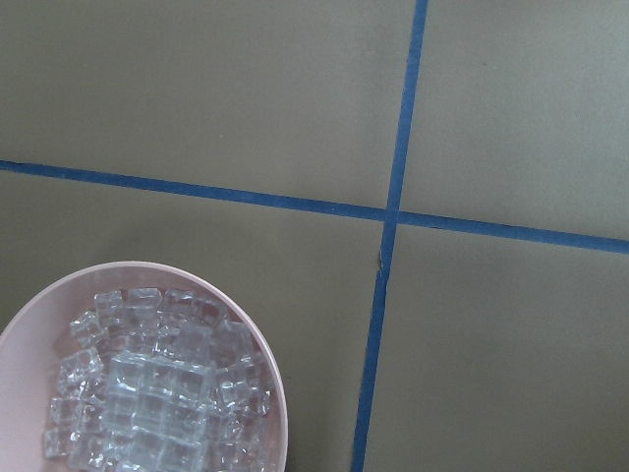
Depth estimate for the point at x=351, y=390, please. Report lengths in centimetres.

around 35.5 cm

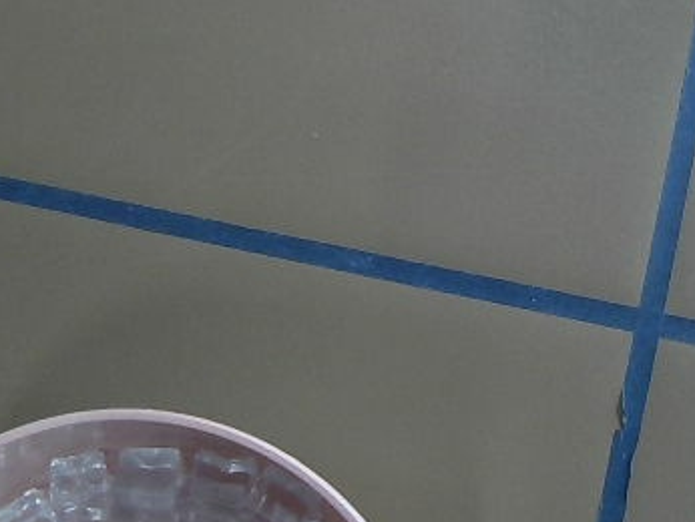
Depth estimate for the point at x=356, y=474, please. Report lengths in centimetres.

around 38.0 cm

